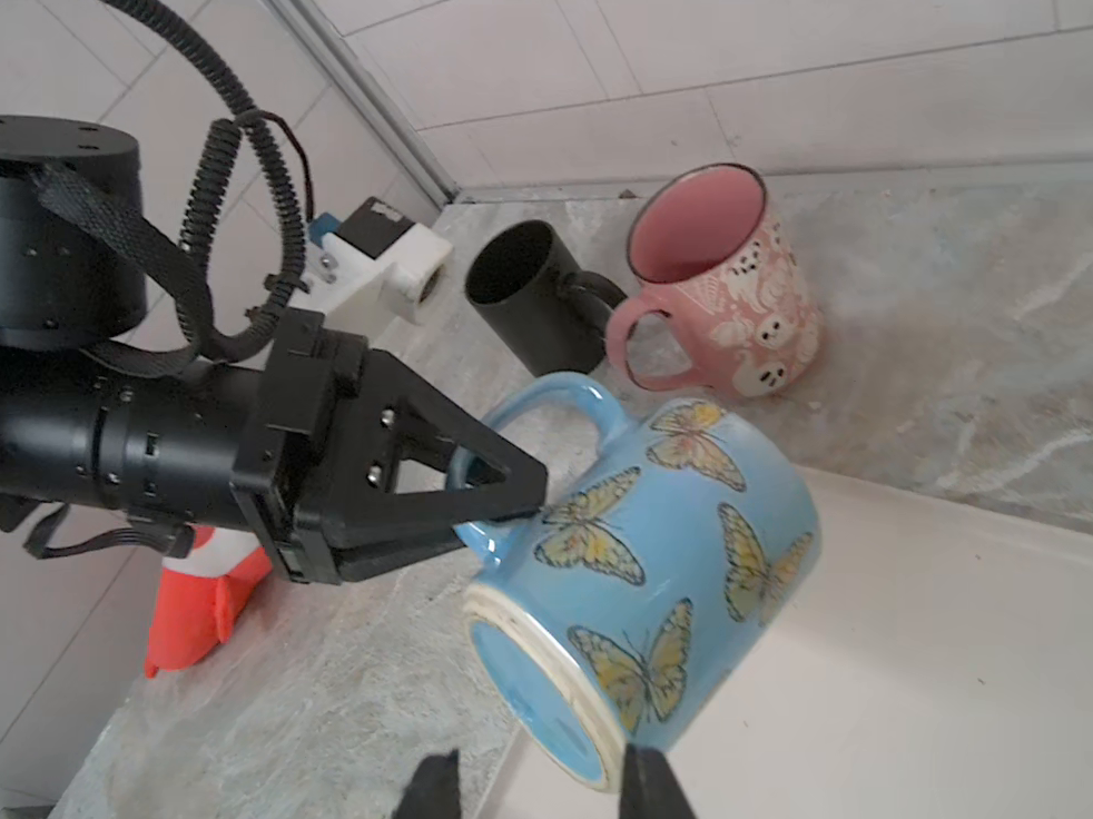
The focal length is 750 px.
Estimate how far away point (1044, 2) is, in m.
0.416
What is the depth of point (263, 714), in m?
0.578
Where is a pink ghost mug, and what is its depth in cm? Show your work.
Location: (736, 253)
Endpoints: (632, 271), (806, 286)
Apparent span = sqrt((806 - 632)**2 + (286 - 271)**2) = 175 px
Physical span ~ 10.5 cm
Distance = focal length * physical span / apparent span = 750 * 10.5 / 175 = 45.0 cm
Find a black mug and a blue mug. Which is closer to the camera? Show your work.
Black mug: at (543, 304), depth ~ 54.2 cm
Blue mug: at (624, 591), depth ~ 24.6 cm
Depths: 24.6 < 54.2
Closer: blue mug
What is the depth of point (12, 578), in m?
0.680
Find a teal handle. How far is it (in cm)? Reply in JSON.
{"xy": [483, 545], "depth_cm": 28.2}
